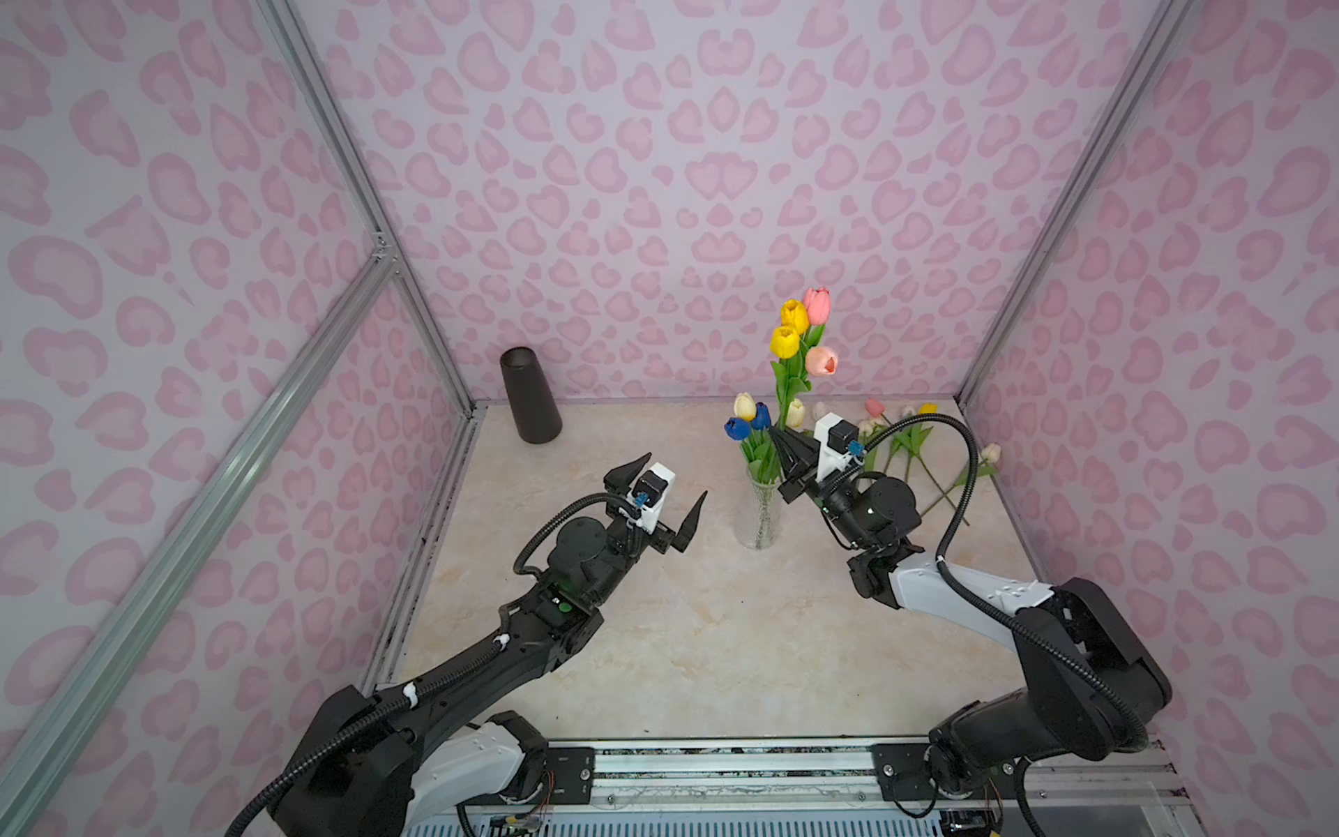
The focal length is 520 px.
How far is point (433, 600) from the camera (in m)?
0.931
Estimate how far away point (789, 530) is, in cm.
101.1
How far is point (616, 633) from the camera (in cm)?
88.7
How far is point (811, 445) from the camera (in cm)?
72.6
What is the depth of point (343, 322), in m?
0.793
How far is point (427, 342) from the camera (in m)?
1.083
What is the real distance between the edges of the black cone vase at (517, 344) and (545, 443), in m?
0.226
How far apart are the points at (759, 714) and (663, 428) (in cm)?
60.7
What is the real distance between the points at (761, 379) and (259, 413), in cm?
91.1
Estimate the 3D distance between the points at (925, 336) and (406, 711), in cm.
112.4
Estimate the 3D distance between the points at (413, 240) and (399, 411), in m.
0.318
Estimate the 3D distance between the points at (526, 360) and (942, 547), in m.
0.806
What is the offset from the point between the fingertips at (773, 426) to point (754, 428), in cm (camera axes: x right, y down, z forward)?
-1.9, 0.1, 6.6
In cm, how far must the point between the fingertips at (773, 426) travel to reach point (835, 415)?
11.7
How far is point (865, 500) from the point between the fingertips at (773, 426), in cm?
18.5
